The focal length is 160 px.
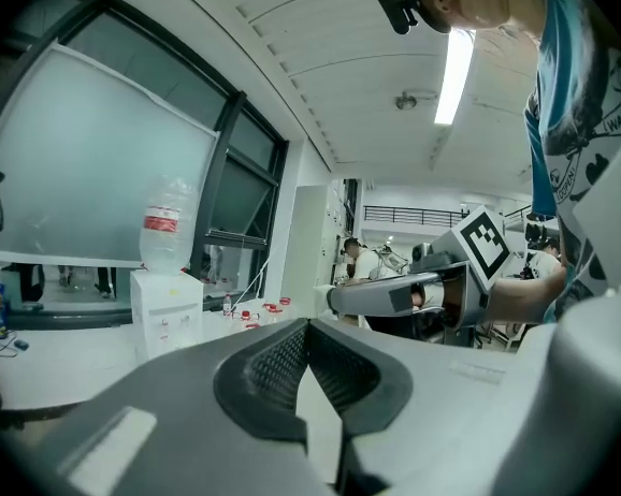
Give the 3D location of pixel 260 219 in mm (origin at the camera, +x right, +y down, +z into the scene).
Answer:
(-627, -358, 1962)

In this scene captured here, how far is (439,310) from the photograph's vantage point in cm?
13.4

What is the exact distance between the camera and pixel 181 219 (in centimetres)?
58.3

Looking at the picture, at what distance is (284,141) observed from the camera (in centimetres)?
199.3

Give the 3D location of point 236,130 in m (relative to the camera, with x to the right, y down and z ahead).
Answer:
(-0.780, -1.255, 1.400)

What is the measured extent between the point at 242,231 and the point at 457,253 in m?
1.962

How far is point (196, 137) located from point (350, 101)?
67.52 inches

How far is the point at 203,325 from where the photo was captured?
1.042m

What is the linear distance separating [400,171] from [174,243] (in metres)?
3.234

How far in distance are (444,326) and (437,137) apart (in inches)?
110.24

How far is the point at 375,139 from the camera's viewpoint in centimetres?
206.8

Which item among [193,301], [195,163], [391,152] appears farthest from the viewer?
[391,152]

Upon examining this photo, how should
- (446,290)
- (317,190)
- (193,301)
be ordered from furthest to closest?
(317,190)
(193,301)
(446,290)

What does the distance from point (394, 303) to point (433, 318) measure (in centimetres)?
5.9

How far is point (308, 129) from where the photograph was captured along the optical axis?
1883 millimetres

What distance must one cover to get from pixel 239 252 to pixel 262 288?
20.59 inches

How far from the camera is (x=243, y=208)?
1.728 m

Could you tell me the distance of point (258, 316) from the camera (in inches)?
47.90

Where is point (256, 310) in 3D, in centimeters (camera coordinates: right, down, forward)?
(-54.6, 64.0, 153.7)

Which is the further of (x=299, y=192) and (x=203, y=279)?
(x=299, y=192)

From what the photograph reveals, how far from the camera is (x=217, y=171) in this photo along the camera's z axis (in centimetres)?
116.6

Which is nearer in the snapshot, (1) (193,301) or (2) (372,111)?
(1) (193,301)
